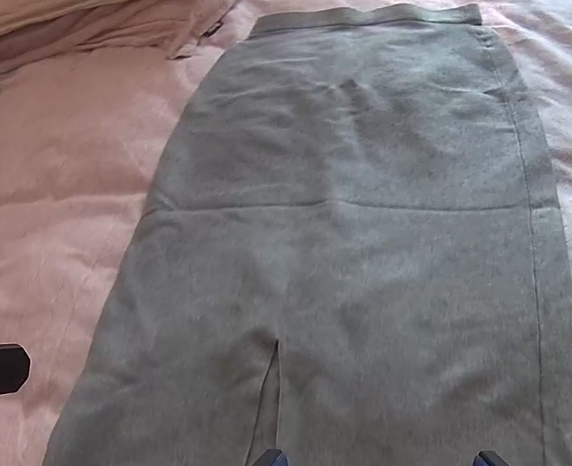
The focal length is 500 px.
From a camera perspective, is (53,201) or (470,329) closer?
(470,329)

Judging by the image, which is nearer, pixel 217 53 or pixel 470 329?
pixel 470 329

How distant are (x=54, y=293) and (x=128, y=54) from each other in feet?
1.454

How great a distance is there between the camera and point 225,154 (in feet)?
1.964

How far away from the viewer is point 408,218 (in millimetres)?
486

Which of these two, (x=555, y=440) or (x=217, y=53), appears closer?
(x=555, y=440)

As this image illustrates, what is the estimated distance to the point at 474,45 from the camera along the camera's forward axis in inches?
24.48

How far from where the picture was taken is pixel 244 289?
471 millimetres

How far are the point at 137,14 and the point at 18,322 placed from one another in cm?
52.4

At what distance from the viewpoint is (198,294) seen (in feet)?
1.591

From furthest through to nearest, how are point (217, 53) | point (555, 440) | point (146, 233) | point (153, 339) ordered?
point (217, 53) → point (146, 233) → point (153, 339) → point (555, 440)

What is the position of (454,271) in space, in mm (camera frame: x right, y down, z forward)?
(149, 32, 439)

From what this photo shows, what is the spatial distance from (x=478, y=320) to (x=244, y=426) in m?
0.214

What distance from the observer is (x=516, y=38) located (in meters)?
0.617

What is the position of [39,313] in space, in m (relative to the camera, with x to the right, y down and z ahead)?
(-0.276, 0.074, 0.519)

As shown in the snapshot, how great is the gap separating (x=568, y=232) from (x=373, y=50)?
1.159ft

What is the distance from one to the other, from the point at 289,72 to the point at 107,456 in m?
0.490

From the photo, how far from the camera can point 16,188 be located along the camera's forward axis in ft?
2.290

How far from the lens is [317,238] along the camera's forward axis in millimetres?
488

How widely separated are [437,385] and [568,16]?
1.886 ft

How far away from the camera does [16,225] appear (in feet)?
2.141

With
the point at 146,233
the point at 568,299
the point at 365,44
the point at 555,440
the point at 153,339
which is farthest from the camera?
the point at 365,44

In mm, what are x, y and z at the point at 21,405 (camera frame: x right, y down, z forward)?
(-286, 161, 468)
